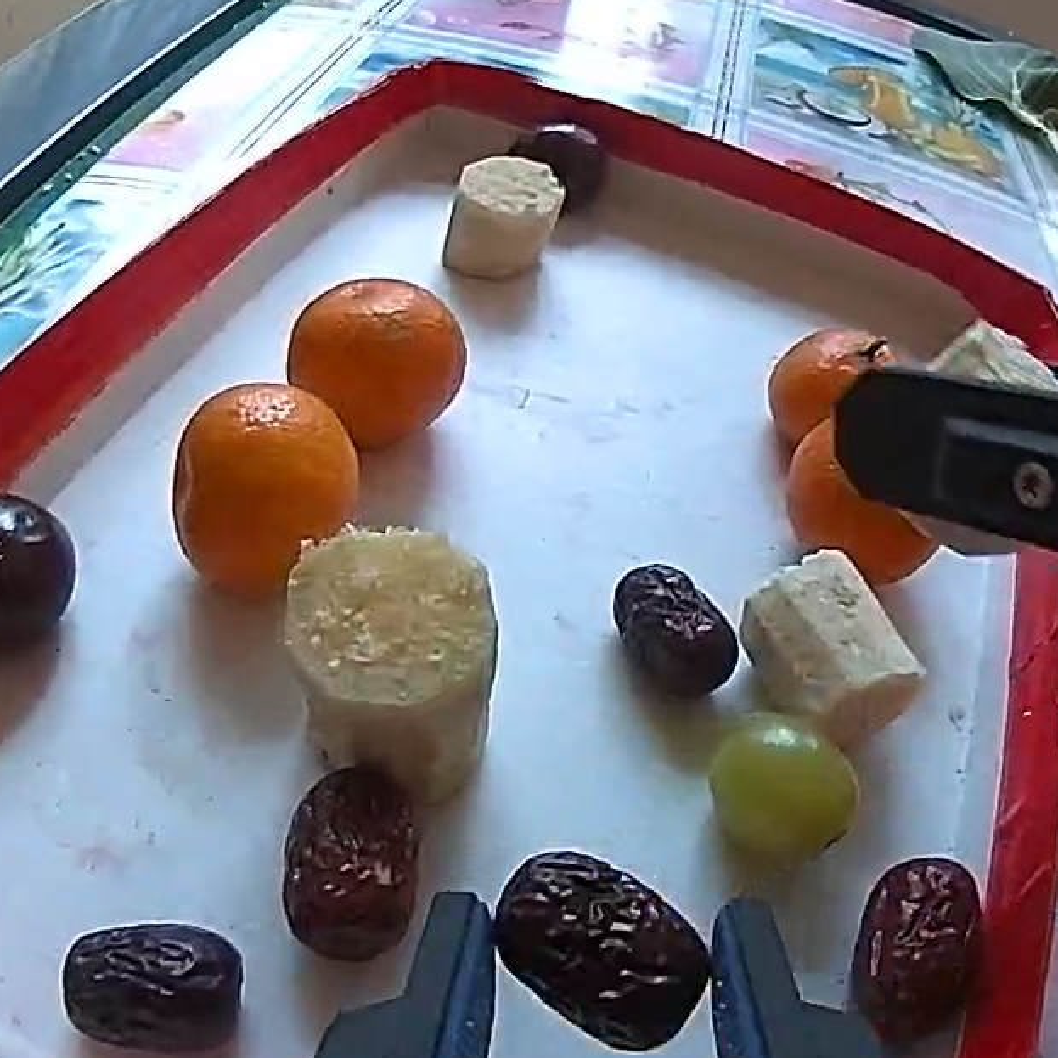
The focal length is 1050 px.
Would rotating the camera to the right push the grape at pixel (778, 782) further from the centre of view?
no
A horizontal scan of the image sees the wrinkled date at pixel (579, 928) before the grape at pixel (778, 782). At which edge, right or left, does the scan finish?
right
